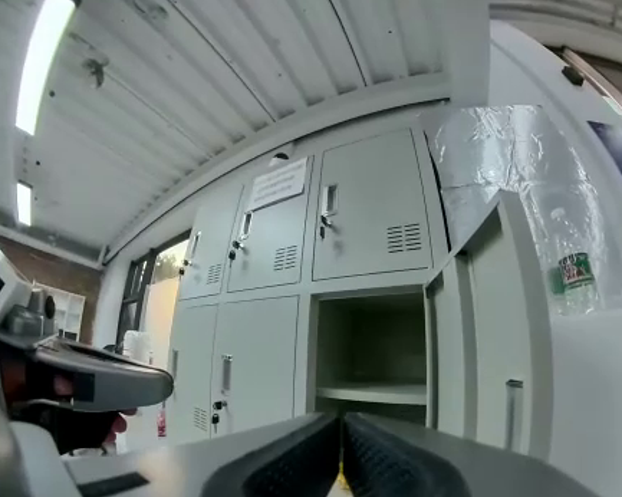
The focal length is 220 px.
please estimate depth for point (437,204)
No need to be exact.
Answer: 41 centimetres.
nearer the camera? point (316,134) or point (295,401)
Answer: Point (295,401).
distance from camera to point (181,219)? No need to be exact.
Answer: 225 centimetres.
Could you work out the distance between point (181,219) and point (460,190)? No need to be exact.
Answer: 249 centimetres.
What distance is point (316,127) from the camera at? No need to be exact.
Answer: 146 centimetres.
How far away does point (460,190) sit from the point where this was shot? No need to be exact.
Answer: 45 centimetres.
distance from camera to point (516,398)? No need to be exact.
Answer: 9 centimetres.
